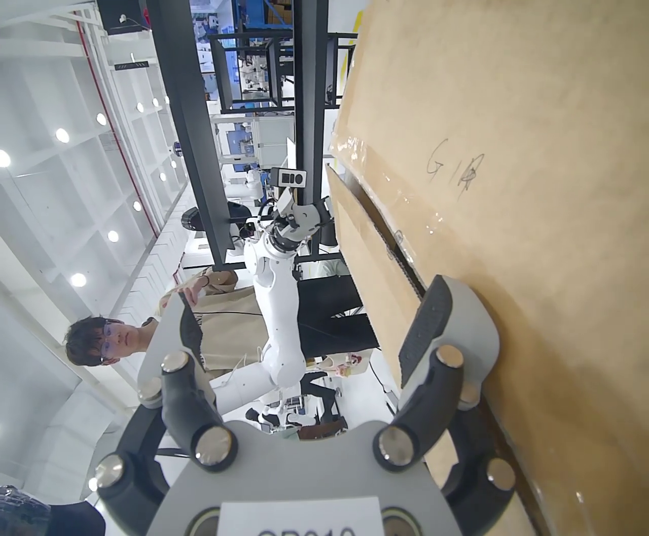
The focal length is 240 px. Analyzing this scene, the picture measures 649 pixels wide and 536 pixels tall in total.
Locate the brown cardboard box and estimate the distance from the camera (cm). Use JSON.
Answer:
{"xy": [508, 151], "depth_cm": 8.3}

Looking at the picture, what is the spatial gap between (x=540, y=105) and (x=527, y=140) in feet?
0.04

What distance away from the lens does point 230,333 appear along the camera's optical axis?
929mm

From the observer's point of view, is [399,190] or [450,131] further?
[399,190]

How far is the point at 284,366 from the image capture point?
589mm

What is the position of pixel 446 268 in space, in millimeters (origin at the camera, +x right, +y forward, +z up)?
(61, 113, -4)

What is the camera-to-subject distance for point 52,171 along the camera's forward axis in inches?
131.72

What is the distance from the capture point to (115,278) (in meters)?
4.26

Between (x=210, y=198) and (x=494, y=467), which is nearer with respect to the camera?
(x=494, y=467)

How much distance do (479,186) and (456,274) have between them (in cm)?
3.8

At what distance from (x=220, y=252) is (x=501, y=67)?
787 mm

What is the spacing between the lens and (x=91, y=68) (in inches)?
144.70

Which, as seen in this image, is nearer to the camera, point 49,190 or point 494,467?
point 494,467

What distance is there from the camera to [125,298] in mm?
4060

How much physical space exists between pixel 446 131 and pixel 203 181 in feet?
2.23

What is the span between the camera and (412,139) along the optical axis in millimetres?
138

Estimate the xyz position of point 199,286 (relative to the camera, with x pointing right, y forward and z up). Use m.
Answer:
(-0.484, 1.007, -0.112)

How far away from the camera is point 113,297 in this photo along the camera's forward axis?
13.727ft
